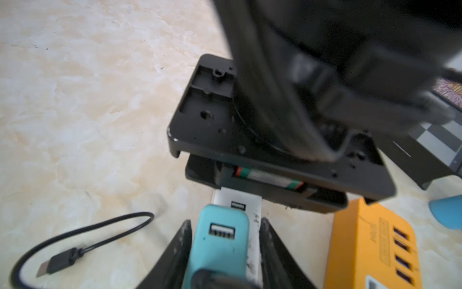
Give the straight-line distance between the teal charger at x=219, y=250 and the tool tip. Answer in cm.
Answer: 2.5 cm
